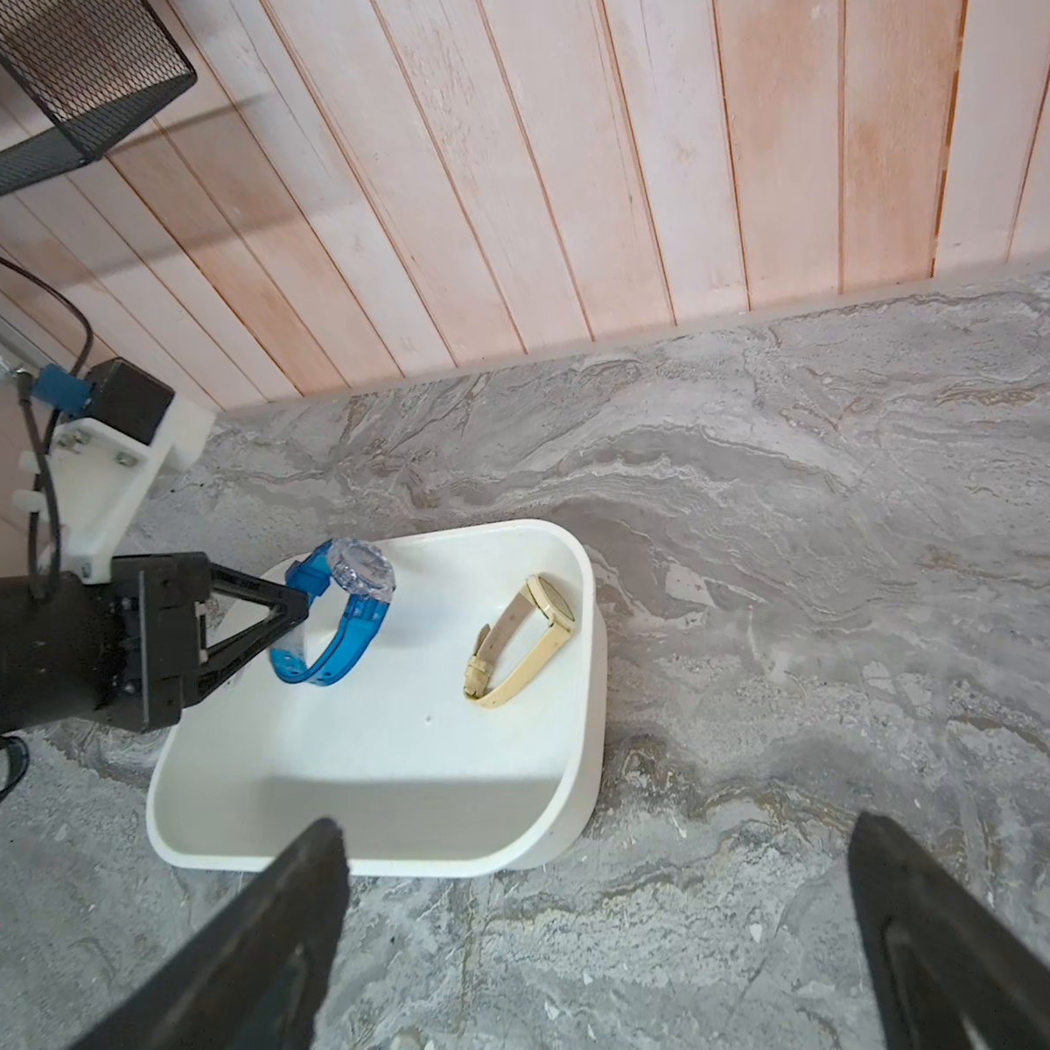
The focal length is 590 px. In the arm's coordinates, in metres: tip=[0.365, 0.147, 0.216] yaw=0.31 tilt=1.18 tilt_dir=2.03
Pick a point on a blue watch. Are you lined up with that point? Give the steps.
Blue watch: at (365, 572)
Where the gripper would land if lowered straight down: (767, 968)
Error right in the picture ≈ -0.185 m
Error up in the picture ≈ 0.166 m
Picture right, in the arm's axes = (cos(yaw), sin(yaw)) = (cos(0.31), sin(0.31)) = (0.952, 0.305)
Picture up, in the arm's axes = (-sin(yaw), cos(yaw)) = (-0.305, 0.952)
Move = error right × picture right + error up × picture up = -0.185 × (0.952, 0.305) + 0.166 × (-0.305, 0.952) = (-0.227, 0.102) m
Goal = tip + move = (0.365, 0.147) + (-0.227, 0.102) = (0.138, 0.249) m
Length of the move = √((-0.227)² + 0.102²) = 0.249 m
Lined up (within 0.02 m)? 0.249 ≥ 0.02, so no
